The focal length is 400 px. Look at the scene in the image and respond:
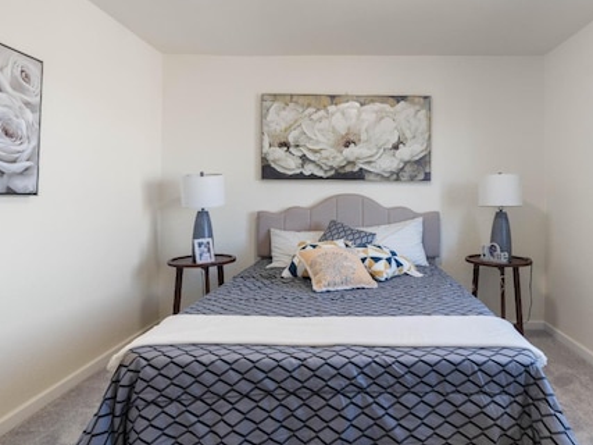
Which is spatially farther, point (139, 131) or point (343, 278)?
point (139, 131)

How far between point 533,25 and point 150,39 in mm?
2949

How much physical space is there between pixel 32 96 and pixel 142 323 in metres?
1.95

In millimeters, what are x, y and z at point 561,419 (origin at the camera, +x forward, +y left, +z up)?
(1311, -931, -688)

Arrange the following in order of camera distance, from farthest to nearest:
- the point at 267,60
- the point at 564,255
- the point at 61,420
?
1. the point at 267,60
2. the point at 564,255
3. the point at 61,420

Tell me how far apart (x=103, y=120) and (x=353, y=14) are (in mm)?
1881

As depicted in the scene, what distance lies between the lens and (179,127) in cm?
367

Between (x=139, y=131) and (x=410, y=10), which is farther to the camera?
(x=139, y=131)

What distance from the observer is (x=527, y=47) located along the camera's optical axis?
2952mm

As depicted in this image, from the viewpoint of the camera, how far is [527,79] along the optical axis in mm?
3158

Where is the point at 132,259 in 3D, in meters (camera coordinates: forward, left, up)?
(3.37, 1.25, -0.27)

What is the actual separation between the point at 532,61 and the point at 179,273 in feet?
11.3

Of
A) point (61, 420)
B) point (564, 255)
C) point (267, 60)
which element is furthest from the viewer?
point (267, 60)

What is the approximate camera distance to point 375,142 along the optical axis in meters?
3.36

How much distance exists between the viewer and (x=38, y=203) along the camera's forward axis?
8.02 ft

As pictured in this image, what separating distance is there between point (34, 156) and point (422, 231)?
266cm

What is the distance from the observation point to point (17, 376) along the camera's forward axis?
2362mm

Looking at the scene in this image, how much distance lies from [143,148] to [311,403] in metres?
2.69

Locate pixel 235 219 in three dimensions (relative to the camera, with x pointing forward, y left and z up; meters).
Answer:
(3.64, 0.51, 0.04)

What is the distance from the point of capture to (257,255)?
358cm

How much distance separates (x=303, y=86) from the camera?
3.47 meters

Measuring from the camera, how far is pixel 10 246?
90.2 inches
